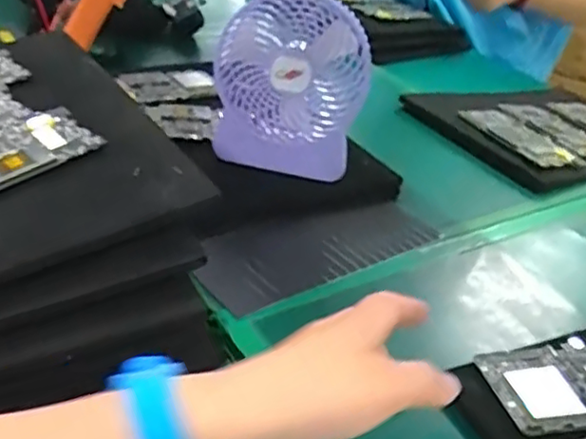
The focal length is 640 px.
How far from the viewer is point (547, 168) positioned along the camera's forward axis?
0.703 m

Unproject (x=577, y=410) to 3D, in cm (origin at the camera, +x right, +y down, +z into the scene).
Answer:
(18.6, 12.6, 43.1)

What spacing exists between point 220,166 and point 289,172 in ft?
0.218

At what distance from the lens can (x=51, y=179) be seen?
421 millimetres

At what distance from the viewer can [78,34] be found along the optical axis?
0.740 m

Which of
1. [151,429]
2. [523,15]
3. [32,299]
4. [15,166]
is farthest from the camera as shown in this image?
[523,15]

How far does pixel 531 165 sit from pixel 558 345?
269 millimetres

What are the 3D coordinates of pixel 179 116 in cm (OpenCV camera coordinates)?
(-12.3, -11.0, 68.4)

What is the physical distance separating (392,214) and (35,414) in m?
0.445

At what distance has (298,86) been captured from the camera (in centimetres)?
58.3

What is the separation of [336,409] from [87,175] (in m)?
0.248

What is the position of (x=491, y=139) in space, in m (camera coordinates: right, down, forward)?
(0.225, -0.091, 0.759)

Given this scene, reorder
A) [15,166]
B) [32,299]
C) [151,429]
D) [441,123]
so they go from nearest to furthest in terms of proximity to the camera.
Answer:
[151,429] < [32,299] < [15,166] < [441,123]

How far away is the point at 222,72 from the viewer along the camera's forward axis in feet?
1.912

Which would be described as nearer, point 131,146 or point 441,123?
point 131,146

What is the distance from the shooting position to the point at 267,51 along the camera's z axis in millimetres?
574

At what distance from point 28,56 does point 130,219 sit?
0.258 meters

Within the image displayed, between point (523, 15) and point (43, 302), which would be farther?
point (523, 15)

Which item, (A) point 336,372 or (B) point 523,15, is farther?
(B) point 523,15

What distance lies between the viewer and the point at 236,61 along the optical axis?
0.577 metres

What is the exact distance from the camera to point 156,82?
735mm

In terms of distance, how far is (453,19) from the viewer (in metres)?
1.088

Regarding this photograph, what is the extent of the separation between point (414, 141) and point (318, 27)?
343 millimetres
